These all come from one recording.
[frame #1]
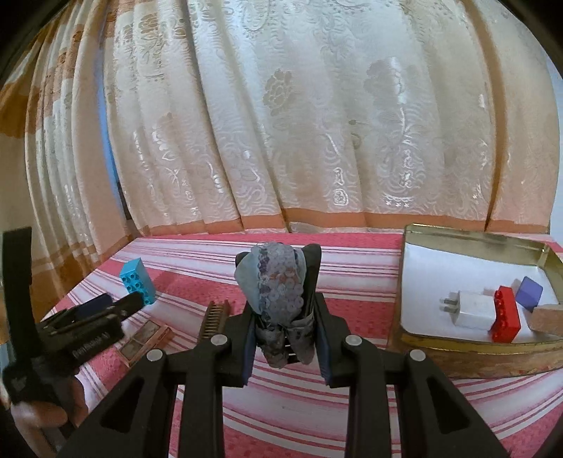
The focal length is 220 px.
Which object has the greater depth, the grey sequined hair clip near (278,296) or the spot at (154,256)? My answer is the spot at (154,256).
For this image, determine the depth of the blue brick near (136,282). That's 255 mm.
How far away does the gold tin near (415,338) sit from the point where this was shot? It's 121 mm away.
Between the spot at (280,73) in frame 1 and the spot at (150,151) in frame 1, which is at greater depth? The spot at (150,151) in frame 1 sits farther back.
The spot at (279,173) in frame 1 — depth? I'd estimate 397 mm.
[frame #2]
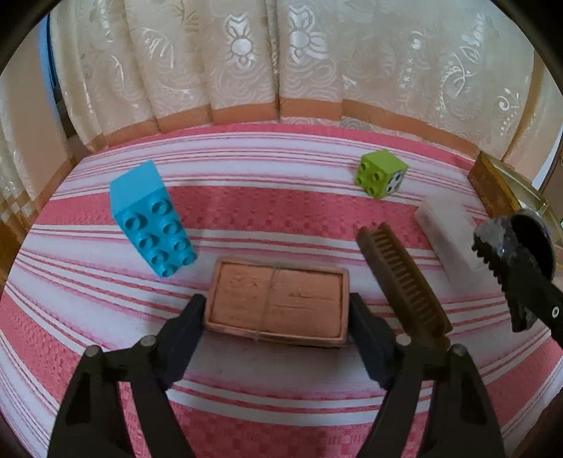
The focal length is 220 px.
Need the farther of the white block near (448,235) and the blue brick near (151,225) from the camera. Farther: the white block
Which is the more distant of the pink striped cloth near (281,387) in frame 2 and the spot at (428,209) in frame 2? Farther: the spot at (428,209) in frame 2
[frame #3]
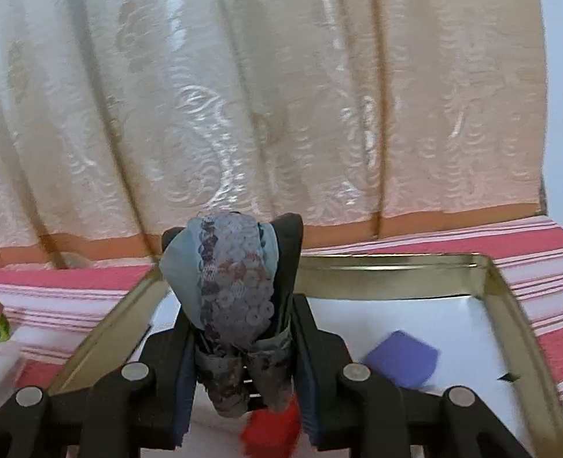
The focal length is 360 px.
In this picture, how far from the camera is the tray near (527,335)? The depth is 176 mm.
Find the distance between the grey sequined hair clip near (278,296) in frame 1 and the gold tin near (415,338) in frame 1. approx 111 mm
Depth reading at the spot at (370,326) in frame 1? 198 mm, roughly.
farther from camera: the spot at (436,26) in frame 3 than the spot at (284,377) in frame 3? yes
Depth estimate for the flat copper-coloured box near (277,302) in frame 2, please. Its depth is about 104 mm.
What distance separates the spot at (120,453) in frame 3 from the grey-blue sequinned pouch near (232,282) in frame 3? I get 50 mm.
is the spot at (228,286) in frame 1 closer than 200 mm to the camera no
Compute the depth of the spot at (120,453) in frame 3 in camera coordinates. It's 50 mm away.
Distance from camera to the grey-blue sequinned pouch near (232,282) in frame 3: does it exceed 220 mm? no
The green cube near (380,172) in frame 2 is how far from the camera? Maybe 160 mm.
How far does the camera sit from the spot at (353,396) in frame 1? 53 mm, roughly.
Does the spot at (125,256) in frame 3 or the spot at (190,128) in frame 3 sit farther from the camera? The farther one is the spot at (125,256) in frame 3.
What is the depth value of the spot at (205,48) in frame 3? It's 298 mm away.
